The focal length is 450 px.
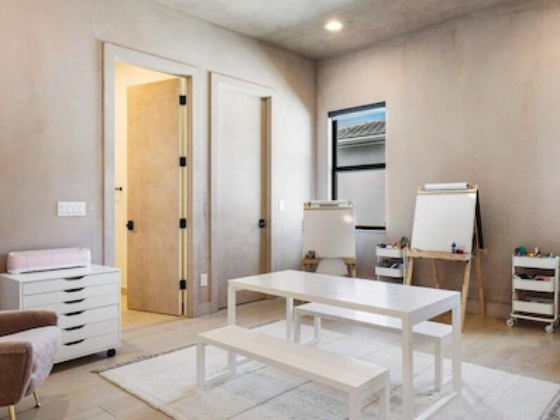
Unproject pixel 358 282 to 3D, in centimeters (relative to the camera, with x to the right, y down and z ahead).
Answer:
(56, 51, 307)

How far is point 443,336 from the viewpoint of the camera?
2664 millimetres

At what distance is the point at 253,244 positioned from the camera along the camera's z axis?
17.7ft

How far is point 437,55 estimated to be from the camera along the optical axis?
15.9 feet

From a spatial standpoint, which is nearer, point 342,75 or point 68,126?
point 68,126

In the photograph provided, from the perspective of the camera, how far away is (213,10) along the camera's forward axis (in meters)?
4.65

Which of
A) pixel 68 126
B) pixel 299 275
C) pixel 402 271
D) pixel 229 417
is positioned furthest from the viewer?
pixel 402 271

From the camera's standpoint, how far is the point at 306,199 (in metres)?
5.97

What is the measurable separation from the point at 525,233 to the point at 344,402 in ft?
9.20

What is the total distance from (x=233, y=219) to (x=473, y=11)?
11.1 feet

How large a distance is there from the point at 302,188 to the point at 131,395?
3644 mm

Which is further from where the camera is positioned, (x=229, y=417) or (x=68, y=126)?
(x=68, y=126)

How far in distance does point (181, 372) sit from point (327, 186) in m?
3.52

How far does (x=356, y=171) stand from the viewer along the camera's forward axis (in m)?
5.86

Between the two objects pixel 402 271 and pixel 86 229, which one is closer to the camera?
pixel 86 229

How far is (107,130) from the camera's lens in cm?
418

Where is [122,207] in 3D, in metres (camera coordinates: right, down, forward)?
(-2.08, -0.02, 6.15)

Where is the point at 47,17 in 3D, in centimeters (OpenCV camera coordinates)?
(-187, -156, 385)

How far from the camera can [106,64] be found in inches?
164

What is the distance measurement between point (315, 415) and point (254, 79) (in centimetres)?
402

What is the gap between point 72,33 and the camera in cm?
400

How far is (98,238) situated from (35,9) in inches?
75.4

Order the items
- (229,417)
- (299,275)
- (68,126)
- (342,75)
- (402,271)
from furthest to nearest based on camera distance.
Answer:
(342,75)
(402,271)
(68,126)
(299,275)
(229,417)
